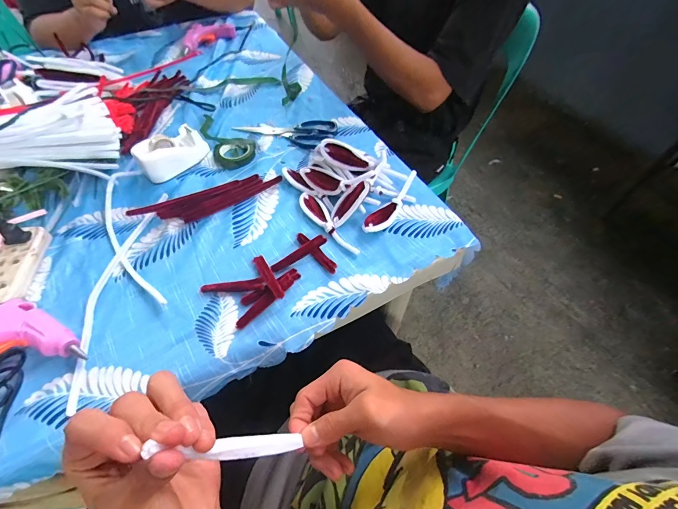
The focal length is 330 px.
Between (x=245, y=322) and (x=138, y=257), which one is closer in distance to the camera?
(x=245, y=322)

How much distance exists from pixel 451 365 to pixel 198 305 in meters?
0.864

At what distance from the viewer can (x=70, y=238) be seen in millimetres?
433

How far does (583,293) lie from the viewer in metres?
1.139

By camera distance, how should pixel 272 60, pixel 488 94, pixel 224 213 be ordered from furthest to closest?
pixel 488 94 → pixel 272 60 → pixel 224 213

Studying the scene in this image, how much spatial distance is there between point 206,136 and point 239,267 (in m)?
0.274

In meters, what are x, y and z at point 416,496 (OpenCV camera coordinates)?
(0.075, 0.236, 0.318)

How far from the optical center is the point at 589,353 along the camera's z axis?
3.407 feet

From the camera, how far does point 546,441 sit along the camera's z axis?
32.6 cm

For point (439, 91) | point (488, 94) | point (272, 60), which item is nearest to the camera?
point (439, 91)

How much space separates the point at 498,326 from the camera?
109.7 centimetres

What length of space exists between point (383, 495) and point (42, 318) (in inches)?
15.86

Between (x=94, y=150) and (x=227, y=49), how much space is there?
0.420 metres

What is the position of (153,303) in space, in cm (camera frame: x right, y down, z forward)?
(-21.2, 5.5, 37.2)

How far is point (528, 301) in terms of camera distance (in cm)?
114.1

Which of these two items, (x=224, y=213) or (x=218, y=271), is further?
(x=224, y=213)

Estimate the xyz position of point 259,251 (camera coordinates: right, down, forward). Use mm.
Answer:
(-101, -4, 415)

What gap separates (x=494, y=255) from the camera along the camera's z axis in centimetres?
122.3

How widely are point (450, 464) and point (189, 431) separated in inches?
10.70

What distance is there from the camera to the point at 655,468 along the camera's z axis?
254 millimetres

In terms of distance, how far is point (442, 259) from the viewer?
0.400 m

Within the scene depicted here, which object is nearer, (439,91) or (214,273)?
(214,273)

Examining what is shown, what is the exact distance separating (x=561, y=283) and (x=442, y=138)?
2.348 feet
